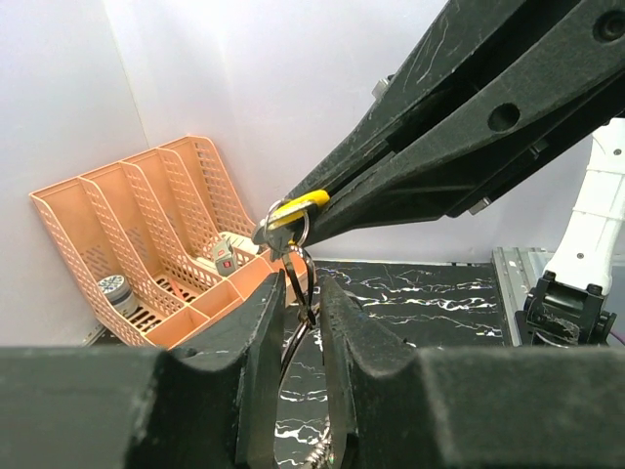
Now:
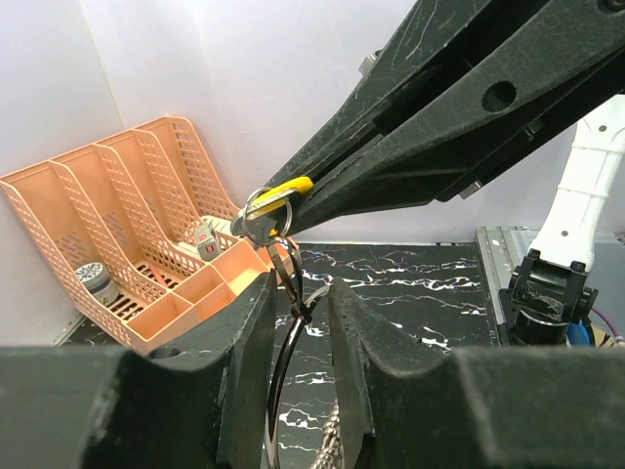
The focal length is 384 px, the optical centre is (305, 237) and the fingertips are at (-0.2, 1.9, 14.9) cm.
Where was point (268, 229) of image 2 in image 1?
[286, 239]
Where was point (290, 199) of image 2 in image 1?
[308, 211]
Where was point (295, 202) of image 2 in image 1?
[312, 214]
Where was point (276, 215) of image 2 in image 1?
[294, 226]
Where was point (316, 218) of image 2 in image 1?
[332, 230]
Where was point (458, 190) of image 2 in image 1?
[467, 206]
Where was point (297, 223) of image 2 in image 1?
[313, 234]
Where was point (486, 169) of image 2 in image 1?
[494, 186]
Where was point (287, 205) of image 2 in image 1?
[305, 217]
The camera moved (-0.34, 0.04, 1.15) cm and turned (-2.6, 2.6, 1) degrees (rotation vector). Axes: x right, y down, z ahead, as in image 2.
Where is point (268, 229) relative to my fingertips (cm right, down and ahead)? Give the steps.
In image 1: (286, 239)
Lens distortion: small
With the camera's turn undone = (286, 239) rotated by (2.6, -2.6, -1) degrees = (268, 222)
Parallax in y = 222 − 229 = -7 px, too small to triangulate
Estimated depth ≈ 13.2 cm
Right of the camera = (x − centre x) × depth ÷ focal length = (268 − 305) × 13.2 ÷ 384 = -1.3 cm
Down from the camera = (y − centre y) × depth ÷ focal length = (229 − 237) × 13.2 ÷ 384 = -0.3 cm
From the fingertips = (right, down, depth) − fingertips = (-1.3, -0.3, 13.2) − (-0.2, 1.9, 14.9) = (-1.1, -2.2, -1.7) cm
Between the fingers? no
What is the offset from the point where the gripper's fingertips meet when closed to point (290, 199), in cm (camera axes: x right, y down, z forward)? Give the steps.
In image 1: (308, 211)
Lens distortion: small
With the camera's turn undone = (308, 211) rotated by (2.6, -2.6, -1) degrees = (290, 194)
Parallax in y = 194 − 199 = -5 px, too small to triangulate
Estimated depth ≈ 13.0 cm
Right of the camera = (x − centre x) × depth ÷ focal length = (290 − 305) × 13.0 ÷ 384 = -0.5 cm
Down from the camera = (y − centre y) × depth ÷ focal length = (199 − 237) × 13.0 ÷ 384 = -1.3 cm
From the fingertips = (right, down, depth) − fingertips = (-0.5, -1.3, 13.0) − (-0.2, 1.9, 14.9) = (-0.3, -3.2, -1.9) cm
Between the fingers? no
